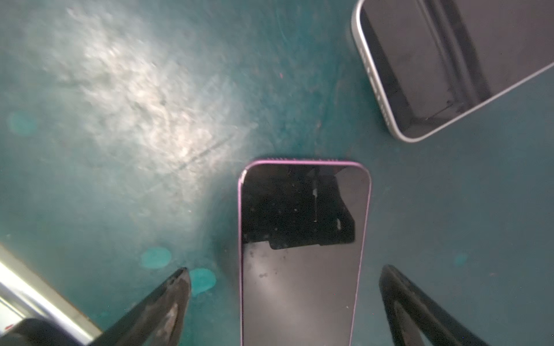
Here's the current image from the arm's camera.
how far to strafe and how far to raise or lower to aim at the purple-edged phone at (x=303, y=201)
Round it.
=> 0.01 meters to the right and 0.02 meters up
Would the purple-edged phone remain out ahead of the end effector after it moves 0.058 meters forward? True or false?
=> False
